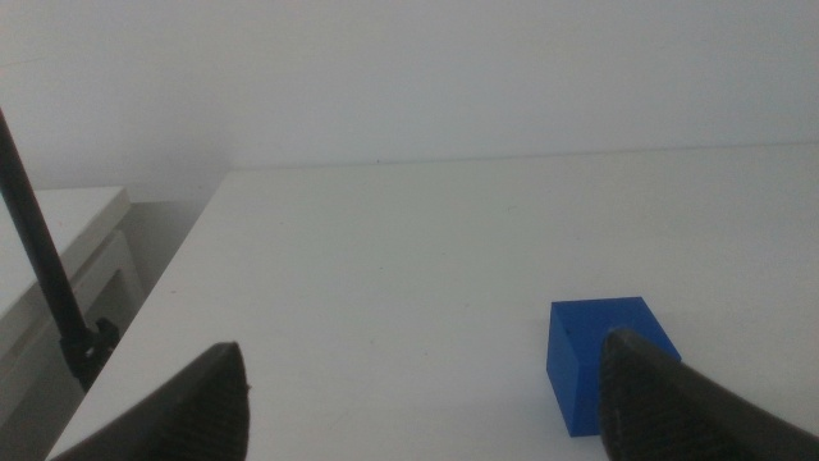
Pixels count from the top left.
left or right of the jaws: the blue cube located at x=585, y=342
Right.

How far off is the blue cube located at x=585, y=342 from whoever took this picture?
11.4 in.

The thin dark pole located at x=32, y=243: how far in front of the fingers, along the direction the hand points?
11.9 in.

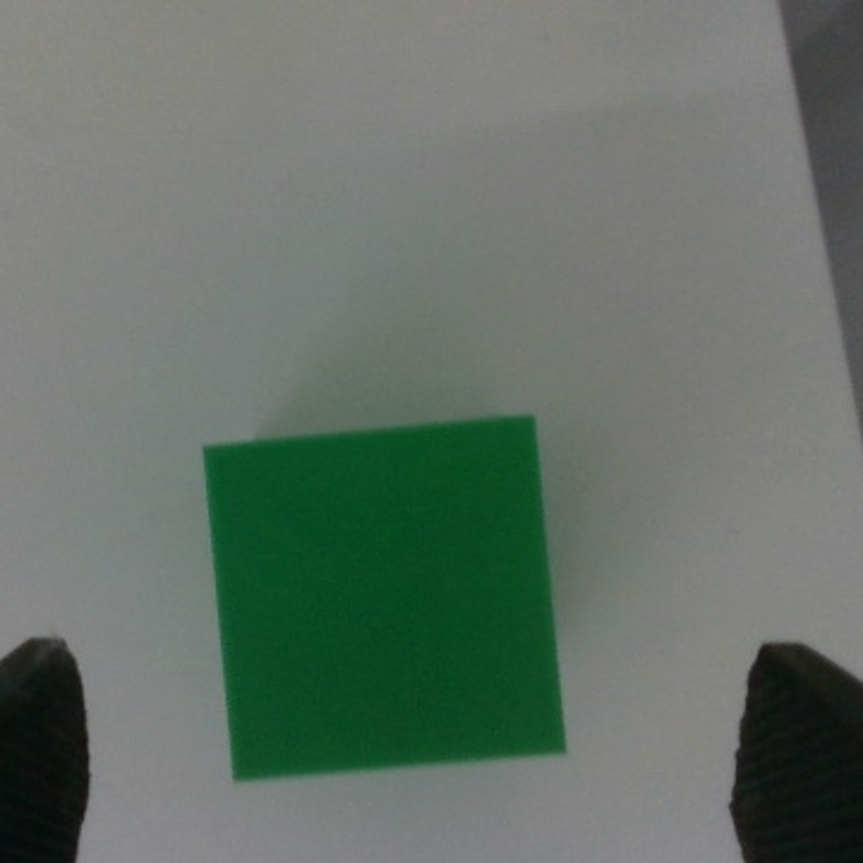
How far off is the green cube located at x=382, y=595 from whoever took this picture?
6.1 in.

